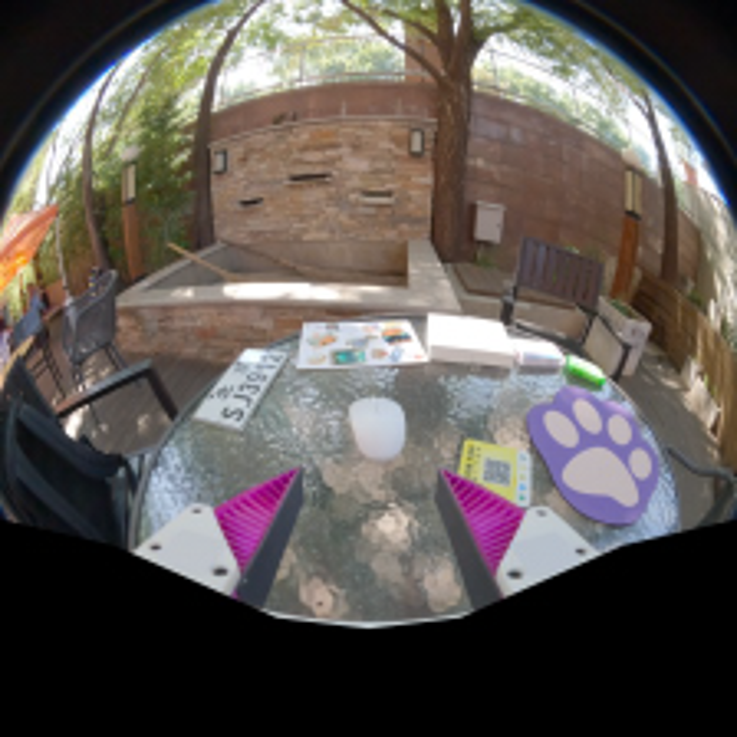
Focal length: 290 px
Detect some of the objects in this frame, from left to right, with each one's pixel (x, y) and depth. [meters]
white computer mouse: [376, 426]; 0.312 m
white box: [478, 340]; 0.470 m
grey electrical box: [488, 218]; 2.650 m
yellow QR code card: [505, 472]; 0.287 m
brown wooden chair: [551, 268]; 1.138 m
green object: [577, 366]; 0.431 m

